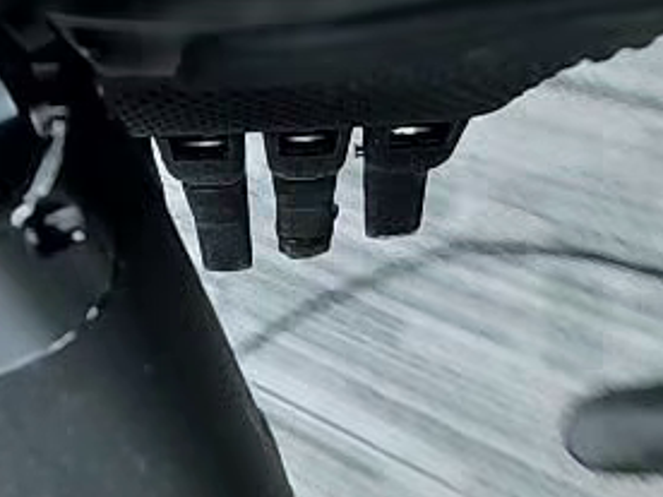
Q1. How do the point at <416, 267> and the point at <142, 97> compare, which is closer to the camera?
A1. The point at <142, 97>.

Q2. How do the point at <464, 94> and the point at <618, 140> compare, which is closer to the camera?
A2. The point at <464, 94>.

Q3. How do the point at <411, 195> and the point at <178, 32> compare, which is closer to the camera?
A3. The point at <178, 32>.

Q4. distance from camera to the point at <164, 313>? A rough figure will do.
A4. 8 cm.

